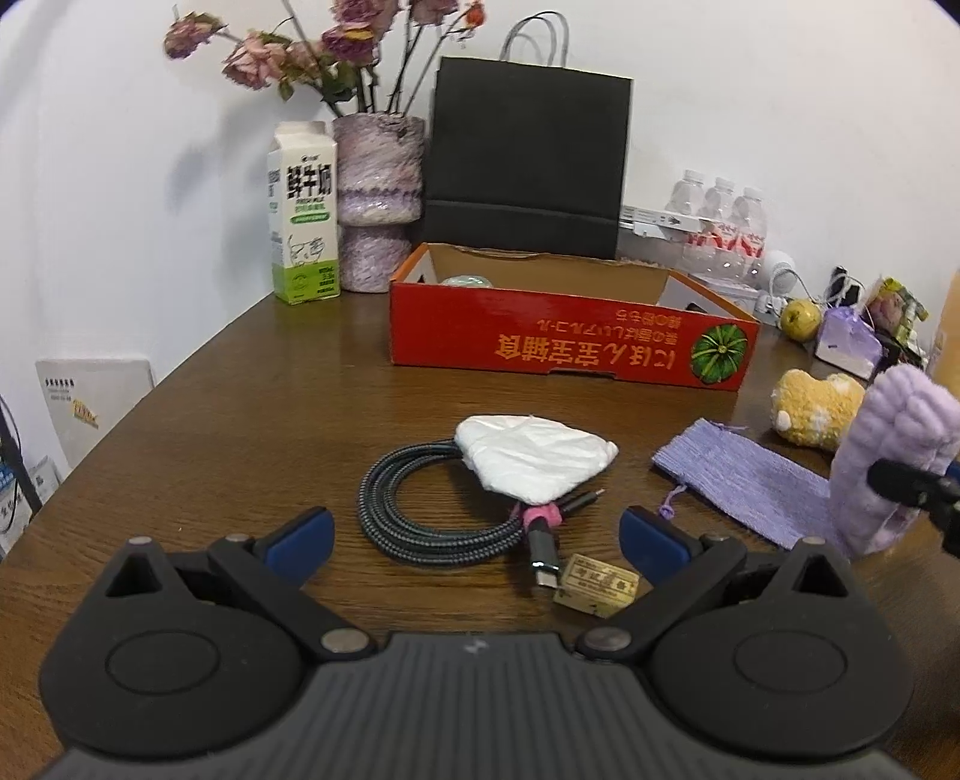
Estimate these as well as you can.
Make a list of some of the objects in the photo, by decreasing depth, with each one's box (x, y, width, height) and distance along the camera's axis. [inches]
1. clear plastic bottle: [727, 187, 40, 78], 24.3 in
2. clear plastic bottle: [664, 169, 40, 46], 24.2 in
3. yellow round fruit: [780, 299, 42, 44], 21.7 in
4. black paper bag: [422, 58, 210, 200], 20.1 in
5. flower vase: [333, 113, 92, 179], 19.2 in
6. milk carton: [268, 121, 72, 183], 18.3 in
7. red cardboard box: [389, 244, 370, 147], 13.6 in
8. yellow plush toy: [772, 369, 93, 83], 10.7 in
9. purple cloth: [653, 419, 196, 135], 9.1 in
10. white cloth: [454, 415, 164, 91], 8.2 in
11. black braided cable: [357, 439, 166, 128], 7.3 in

